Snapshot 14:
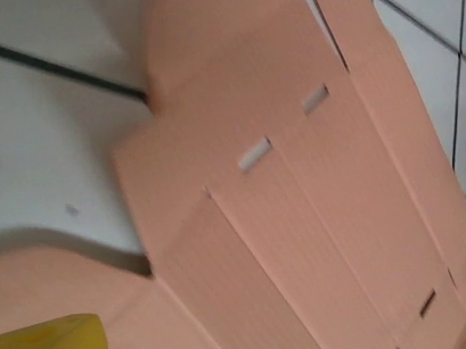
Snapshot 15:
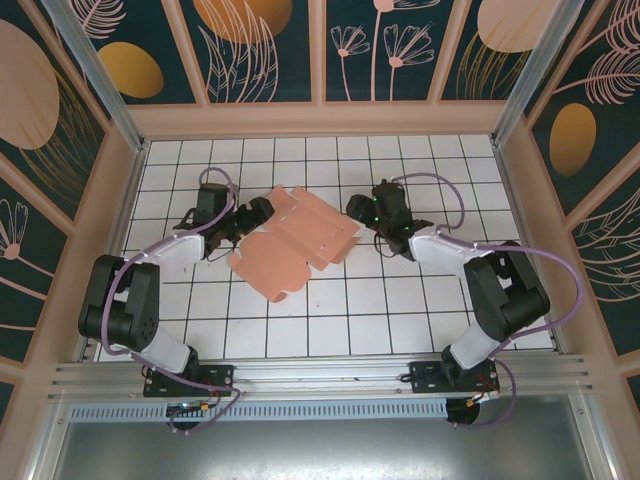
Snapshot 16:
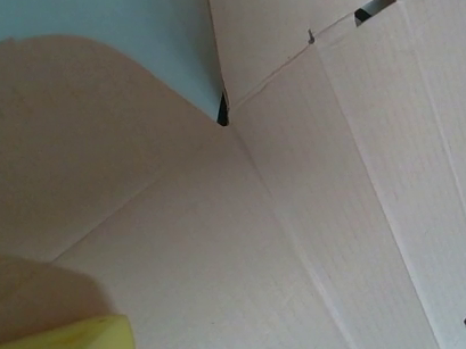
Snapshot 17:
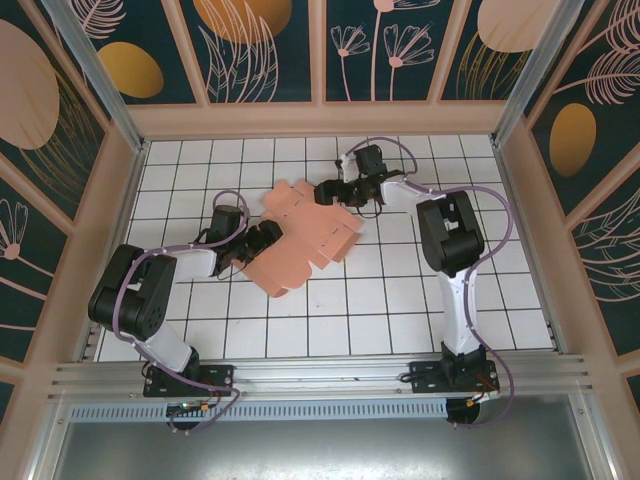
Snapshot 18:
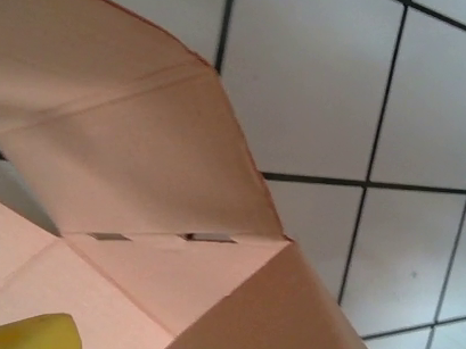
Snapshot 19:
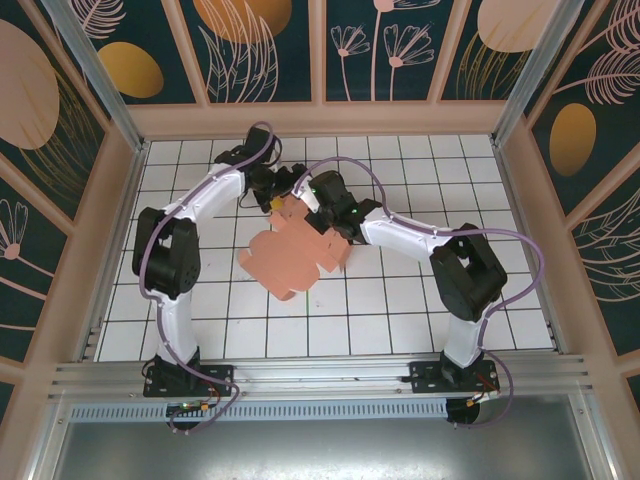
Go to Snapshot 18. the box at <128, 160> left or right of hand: left
